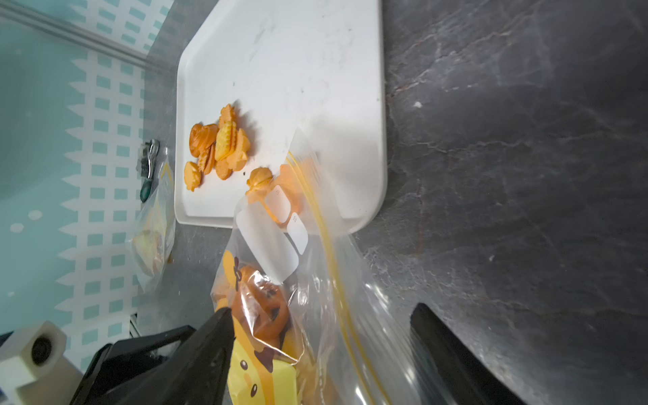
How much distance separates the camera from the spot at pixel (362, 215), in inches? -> 6.1 in
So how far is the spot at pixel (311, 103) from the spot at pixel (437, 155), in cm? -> 11.2 cm
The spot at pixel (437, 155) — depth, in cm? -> 12.9 cm
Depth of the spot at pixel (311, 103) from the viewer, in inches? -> 7.6 in
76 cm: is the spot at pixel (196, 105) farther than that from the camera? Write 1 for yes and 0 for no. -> 0
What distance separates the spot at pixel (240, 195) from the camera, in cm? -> 26.8 cm
